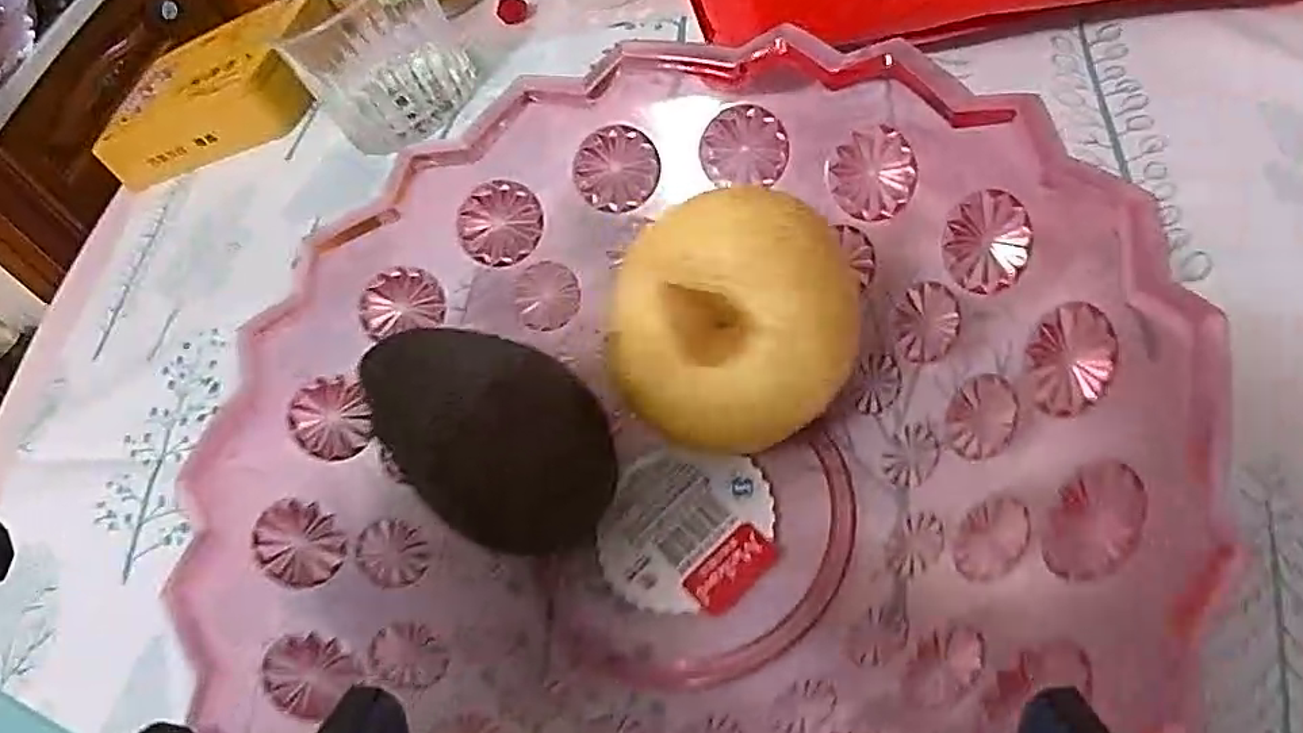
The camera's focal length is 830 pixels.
[INFO] the dark avocado grasp width: 5.3 centimeters
[INFO] which nearer the apple @ (735, 299) or the yellow box: the apple
[INFO] the apple @ (735, 299) grasp width: 6.7 centimeters
